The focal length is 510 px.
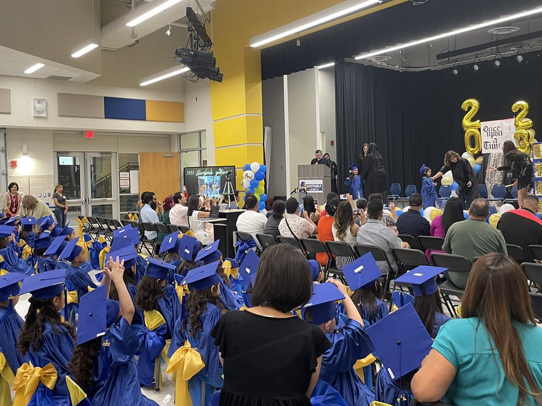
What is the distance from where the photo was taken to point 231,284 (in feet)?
15.0

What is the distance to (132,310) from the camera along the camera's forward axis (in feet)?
8.32

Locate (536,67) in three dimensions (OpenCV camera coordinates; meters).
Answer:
(7.27, -3.71, 13.57)

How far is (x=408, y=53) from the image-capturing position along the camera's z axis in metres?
15.3

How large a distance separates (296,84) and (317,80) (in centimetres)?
73

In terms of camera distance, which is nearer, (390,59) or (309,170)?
(309,170)

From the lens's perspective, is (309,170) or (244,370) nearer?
(244,370)

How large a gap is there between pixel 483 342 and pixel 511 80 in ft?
47.6

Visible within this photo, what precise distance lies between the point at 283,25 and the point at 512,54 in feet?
23.2

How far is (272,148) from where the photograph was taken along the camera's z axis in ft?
49.8

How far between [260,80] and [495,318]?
11.6 metres

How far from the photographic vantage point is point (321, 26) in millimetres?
10493

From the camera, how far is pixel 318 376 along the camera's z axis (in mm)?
1754

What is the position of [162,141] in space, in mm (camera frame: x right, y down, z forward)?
(-3351, -1906, 15797)

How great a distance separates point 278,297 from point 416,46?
48.6ft

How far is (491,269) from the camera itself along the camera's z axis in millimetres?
1623

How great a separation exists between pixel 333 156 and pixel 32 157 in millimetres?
8115

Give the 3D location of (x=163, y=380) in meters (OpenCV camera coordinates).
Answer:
(-0.81, 1.34, 3.89)

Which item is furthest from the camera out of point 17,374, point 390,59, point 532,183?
point 390,59

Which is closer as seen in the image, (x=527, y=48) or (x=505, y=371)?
(x=505, y=371)

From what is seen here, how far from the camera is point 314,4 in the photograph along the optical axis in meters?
10.00

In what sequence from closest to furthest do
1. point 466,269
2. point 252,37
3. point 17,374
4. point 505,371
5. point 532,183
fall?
1. point 505,371
2. point 17,374
3. point 466,269
4. point 532,183
5. point 252,37

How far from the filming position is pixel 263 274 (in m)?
1.80
